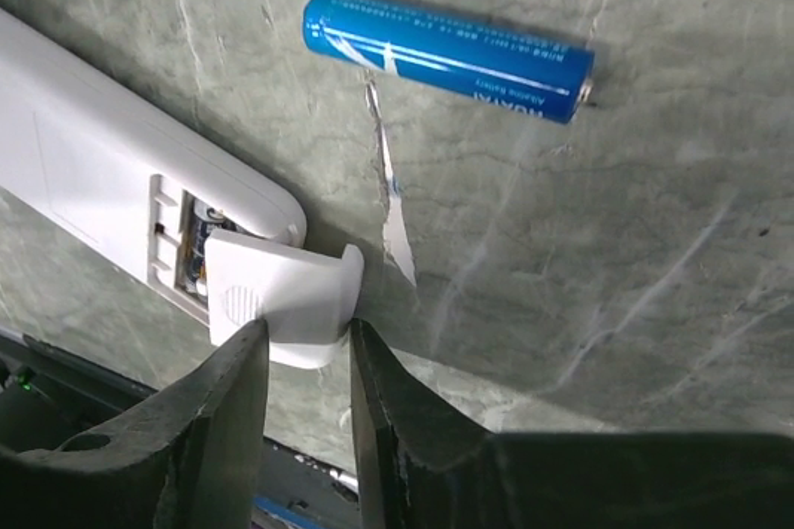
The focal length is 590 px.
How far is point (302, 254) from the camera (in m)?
0.13
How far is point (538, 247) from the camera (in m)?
0.11
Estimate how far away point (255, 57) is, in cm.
11.5
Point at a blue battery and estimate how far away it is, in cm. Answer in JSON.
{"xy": [531, 75], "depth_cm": 7.8}
